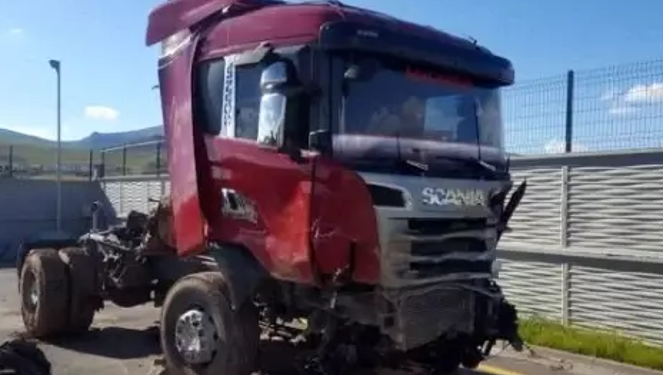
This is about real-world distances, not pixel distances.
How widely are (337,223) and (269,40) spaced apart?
4.93ft

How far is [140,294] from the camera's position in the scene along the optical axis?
28.1 ft

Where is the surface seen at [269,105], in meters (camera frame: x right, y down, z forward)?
(-0.44, -0.58, 5.61)

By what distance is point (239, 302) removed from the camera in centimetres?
607

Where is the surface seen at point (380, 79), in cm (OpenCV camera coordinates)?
(35, -77, 575)

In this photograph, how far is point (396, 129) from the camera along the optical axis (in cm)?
578

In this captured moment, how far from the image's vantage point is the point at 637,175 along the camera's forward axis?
358 inches

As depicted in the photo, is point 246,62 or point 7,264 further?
point 7,264

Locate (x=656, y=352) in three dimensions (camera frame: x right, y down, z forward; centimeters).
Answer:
(332, 169, 830)

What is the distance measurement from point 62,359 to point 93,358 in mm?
307

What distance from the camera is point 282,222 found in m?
5.78

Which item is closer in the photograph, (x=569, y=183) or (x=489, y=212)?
(x=489, y=212)

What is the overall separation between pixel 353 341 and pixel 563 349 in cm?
371

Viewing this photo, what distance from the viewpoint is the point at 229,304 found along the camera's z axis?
616cm

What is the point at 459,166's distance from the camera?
239 inches

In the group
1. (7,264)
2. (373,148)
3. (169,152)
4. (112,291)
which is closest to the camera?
(373,148)

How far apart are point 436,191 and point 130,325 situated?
5.76 meters

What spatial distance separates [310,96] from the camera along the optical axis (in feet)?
18.0

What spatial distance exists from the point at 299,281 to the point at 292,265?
0.13 meters

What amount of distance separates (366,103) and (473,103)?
1198 millimetres

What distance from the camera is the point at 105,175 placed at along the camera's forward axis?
22.9 metres

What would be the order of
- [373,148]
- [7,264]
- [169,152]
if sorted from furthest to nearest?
[7,264], [169,152], [373,148]

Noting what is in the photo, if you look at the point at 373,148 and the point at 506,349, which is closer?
the point at 373,148
